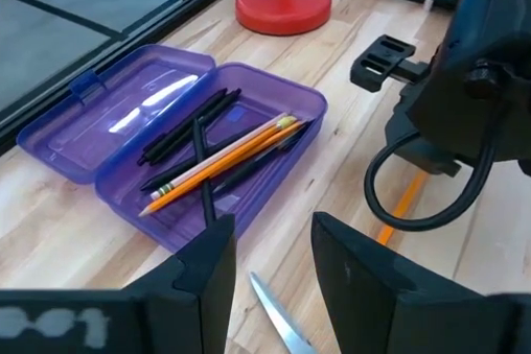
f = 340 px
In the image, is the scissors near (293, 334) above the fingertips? no
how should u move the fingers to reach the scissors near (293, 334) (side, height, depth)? right: 0.024 m, down: 0.141 m, forward: 0.093 m
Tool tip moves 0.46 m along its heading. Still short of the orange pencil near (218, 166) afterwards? no
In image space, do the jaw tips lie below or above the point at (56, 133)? below
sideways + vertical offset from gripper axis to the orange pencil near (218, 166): left: 0.036 m, down: 0.052 m
